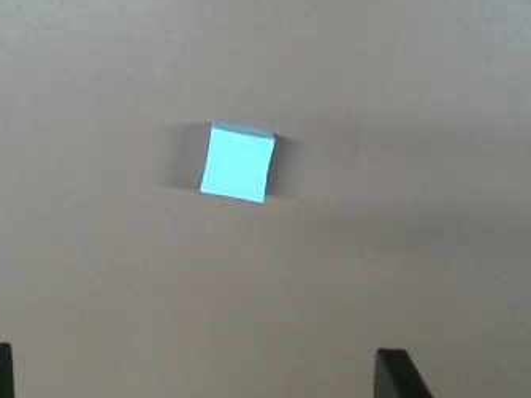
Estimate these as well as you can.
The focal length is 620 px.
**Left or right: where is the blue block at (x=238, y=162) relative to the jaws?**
right

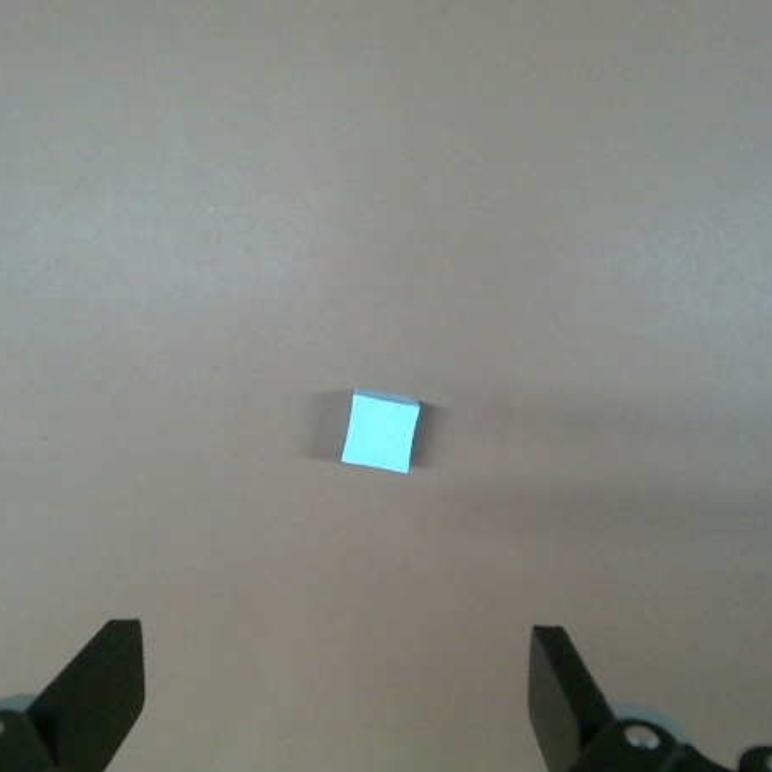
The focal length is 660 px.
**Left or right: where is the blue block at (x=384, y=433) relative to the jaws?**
right

